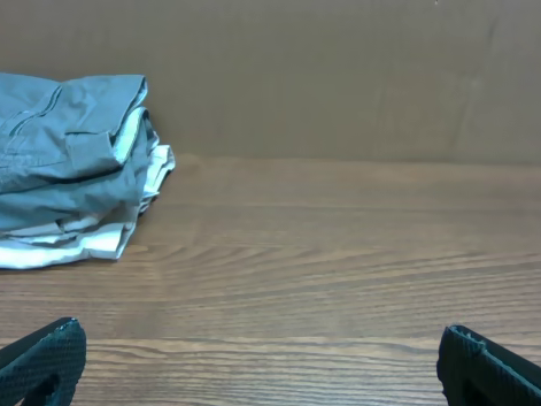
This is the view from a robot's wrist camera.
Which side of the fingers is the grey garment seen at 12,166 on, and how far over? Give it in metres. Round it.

left 0.23 m

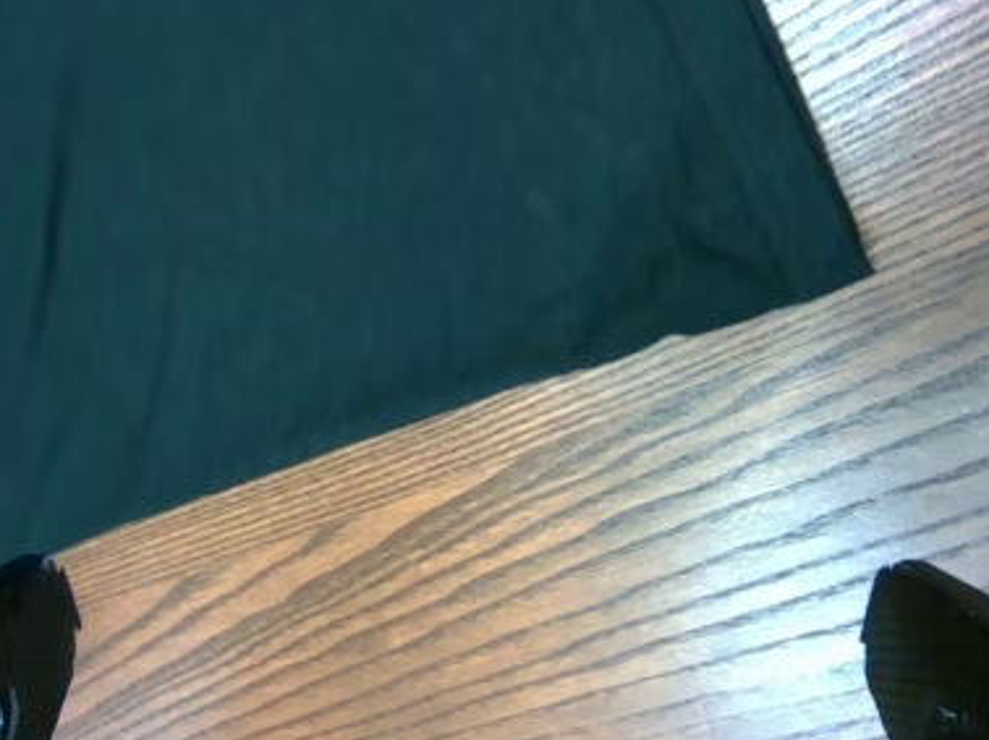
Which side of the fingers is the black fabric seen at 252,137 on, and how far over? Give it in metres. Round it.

left 0.07 m

